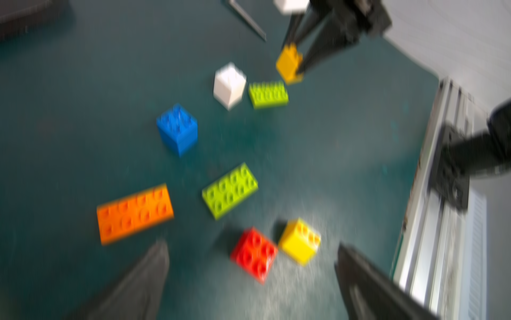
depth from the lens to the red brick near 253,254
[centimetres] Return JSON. {"answer_cm": 16.5}
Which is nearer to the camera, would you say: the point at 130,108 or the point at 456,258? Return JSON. {"answer": "point at 130,108"}
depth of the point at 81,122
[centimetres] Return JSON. {"answer_cm": 20.5}
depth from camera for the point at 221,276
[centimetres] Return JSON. {"answer_cm": 18.3}
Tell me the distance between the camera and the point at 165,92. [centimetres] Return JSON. {"answer_cm": 25.0}
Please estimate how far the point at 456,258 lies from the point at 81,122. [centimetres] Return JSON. {"answer_cm": 53.8}
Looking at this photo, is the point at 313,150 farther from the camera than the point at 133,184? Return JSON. {"answer": true}
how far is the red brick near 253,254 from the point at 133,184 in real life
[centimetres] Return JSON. {"answer_cm": 14.6}
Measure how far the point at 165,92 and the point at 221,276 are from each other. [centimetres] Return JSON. {"answer_cm": 22.7}
